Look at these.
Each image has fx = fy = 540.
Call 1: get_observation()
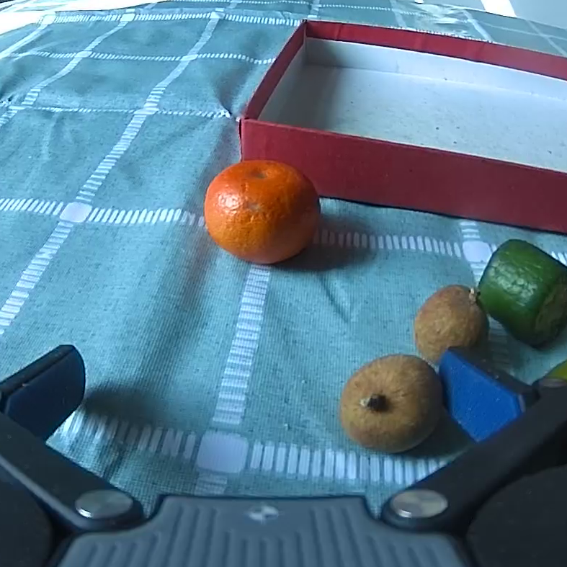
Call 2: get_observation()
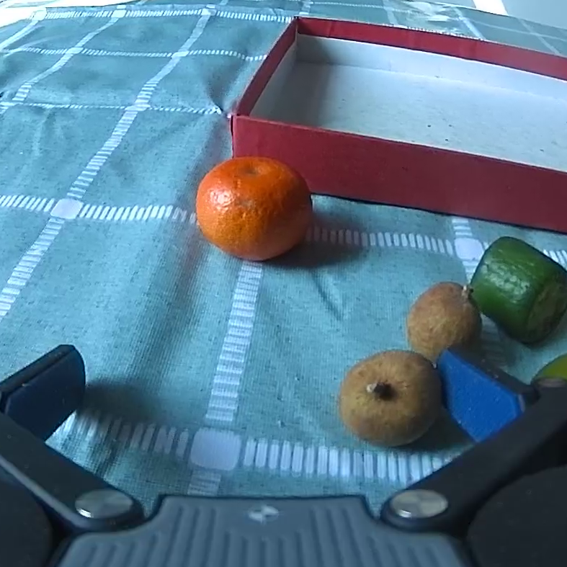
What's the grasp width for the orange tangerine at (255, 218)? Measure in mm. 44
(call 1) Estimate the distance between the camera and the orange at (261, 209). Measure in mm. 194
